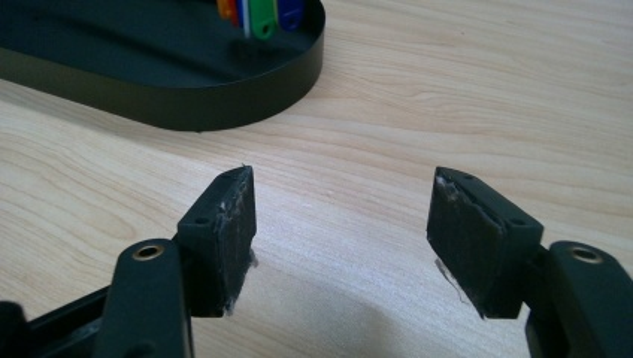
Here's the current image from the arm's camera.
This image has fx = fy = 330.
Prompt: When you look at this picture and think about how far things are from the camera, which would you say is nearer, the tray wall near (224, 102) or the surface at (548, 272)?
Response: The surface at (548, 272)

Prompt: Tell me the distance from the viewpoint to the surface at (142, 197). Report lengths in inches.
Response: Around 6.1 inches

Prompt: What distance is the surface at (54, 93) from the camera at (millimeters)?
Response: Around 197 millimeters

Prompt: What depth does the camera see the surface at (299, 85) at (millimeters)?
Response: Around 194 millimeters

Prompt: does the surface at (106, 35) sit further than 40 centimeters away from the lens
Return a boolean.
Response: False

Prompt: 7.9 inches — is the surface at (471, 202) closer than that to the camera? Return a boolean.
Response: True

